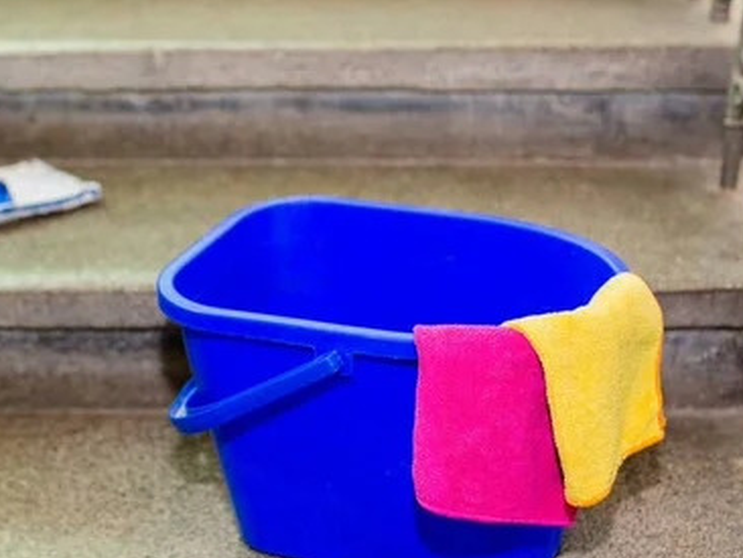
Distance of the pink microfiber cloth at pixel <486, 429> from the lens?
=> 1.5 meters.
What's the length of the vector from the blue plastic bucket at pixel <354, 372> to the yellow microfiber cloth at pixel <601, 382>?
=> 0.2 meters.
So how far is point <204, 210> from the bucket rim at pixel <327, 329>?
=> 0.5 meters.
How far does point <583, 155> sit from the pink microfiber cloth at pixel <486, 429>?
=> 0.7 meters.
Find the depth of the bucket rim at pixel <327, 329>.
=> 1.5 meters.
quick q: the yellow microfiber cloth at pixel <601, 382> under 1 meter from the cam? Answer yes or no.
=> No.
Depth comparison between point <583, 155> and point <577, 341>: which is farther?
=> Point <583, 155>.
